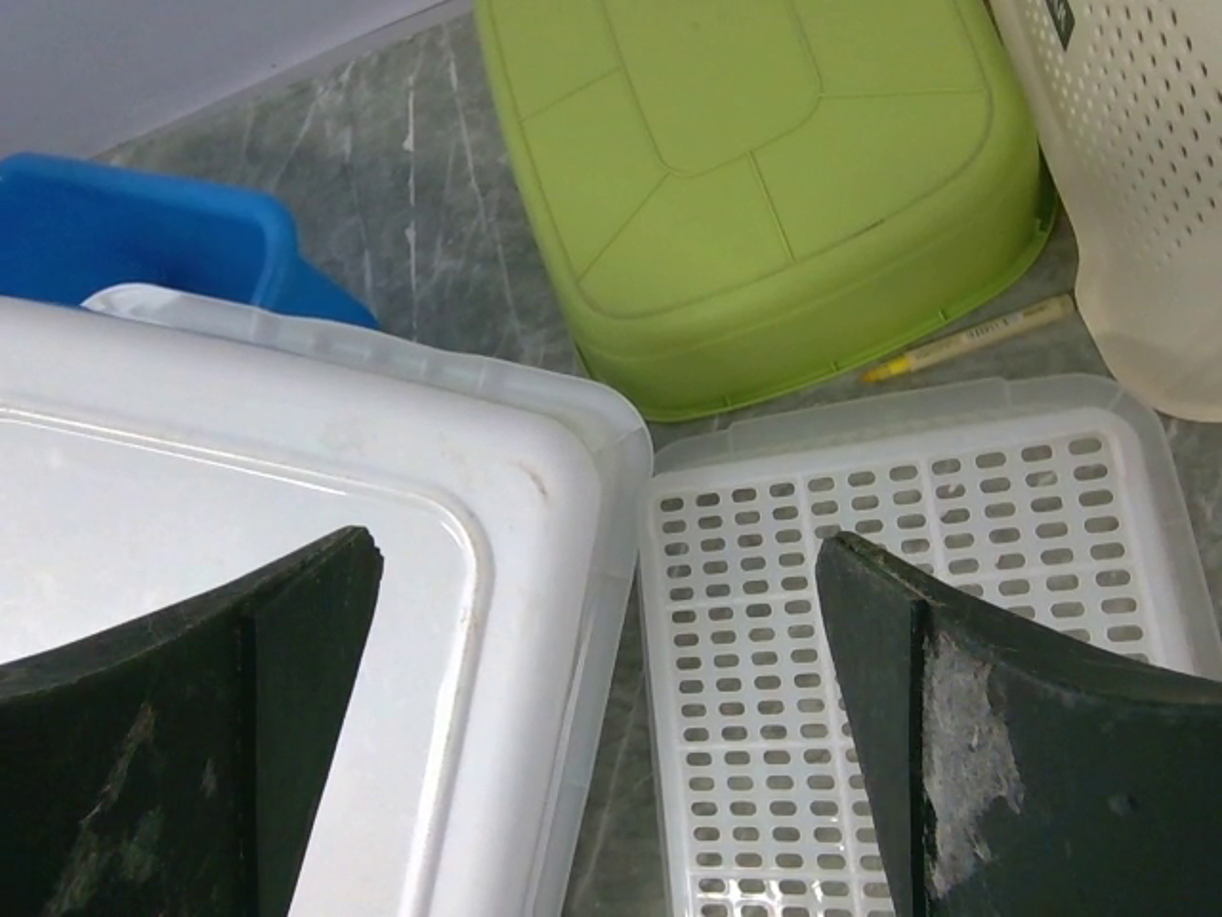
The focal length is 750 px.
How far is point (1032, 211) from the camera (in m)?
0.354
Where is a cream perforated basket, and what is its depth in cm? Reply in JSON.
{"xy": [1121, 75], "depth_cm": 27.2}
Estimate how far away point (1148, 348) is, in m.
0.331
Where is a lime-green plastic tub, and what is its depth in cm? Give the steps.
Pixel: (774, 190)
Edge pixels: (533, 223), (1019, 92)
Size in pixels = √((1019 − 533)² + (223 − 92)²) = 503 px
Real size ≈ 23.7 cm
Depth = focal length × real size ÷ size in pixels = 750 × 23.7 ÷ 503 = 35.3 cm
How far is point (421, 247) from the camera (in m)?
0.528
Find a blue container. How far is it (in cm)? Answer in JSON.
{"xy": [86, 228], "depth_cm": 53.4}
